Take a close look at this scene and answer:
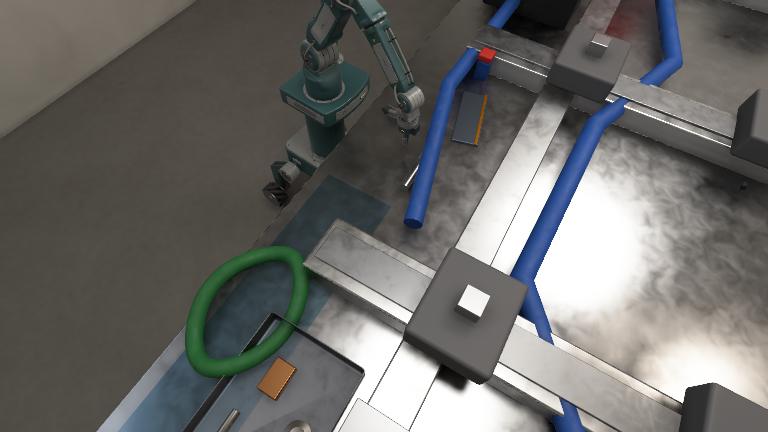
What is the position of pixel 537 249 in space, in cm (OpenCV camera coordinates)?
(44.0, 9.6, 116.4)

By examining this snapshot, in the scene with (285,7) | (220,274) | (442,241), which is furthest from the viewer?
(285,7)

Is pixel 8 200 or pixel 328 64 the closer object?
pixel 328 64

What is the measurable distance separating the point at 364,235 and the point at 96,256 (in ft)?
5.759

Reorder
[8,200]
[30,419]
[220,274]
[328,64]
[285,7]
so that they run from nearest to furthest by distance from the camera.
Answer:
[220,274] < [328,64] < [30,419] < [8,200] < [285,7]

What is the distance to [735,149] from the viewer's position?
52.92 inches

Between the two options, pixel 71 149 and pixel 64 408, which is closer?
pixel 64 408

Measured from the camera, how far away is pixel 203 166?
2.450 meters

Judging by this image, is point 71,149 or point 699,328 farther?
point 71,149

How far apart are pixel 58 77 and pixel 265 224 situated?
70.19 inches

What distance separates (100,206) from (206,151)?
648 mm

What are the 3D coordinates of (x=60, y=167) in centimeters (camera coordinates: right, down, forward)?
(-192.9, -28.9, 241.8)

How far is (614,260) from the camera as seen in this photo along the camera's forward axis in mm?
1258

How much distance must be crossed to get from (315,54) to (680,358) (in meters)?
1.461

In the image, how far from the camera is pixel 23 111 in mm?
2555

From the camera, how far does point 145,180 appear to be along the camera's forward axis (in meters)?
2.388

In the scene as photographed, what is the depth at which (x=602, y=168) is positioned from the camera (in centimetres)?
143.8

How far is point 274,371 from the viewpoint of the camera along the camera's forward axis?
103.8 cm

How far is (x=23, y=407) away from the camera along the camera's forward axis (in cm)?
177.4

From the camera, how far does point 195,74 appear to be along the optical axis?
284.7cm

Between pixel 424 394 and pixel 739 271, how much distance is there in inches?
41.86

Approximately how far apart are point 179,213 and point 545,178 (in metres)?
1.926

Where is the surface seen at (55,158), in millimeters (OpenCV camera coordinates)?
(-1985, -347, 2450)
